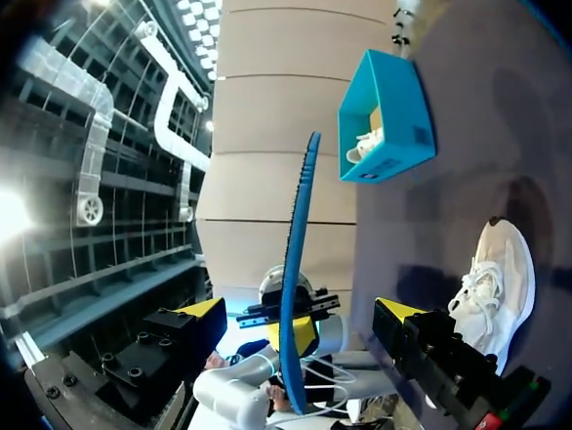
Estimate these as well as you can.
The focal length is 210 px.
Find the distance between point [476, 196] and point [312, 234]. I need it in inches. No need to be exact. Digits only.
59
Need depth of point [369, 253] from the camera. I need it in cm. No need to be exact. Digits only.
75
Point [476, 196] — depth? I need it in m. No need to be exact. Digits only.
0.24
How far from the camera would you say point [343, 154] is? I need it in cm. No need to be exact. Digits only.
73
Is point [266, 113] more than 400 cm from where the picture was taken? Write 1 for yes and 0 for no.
0
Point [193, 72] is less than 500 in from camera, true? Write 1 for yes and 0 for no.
1
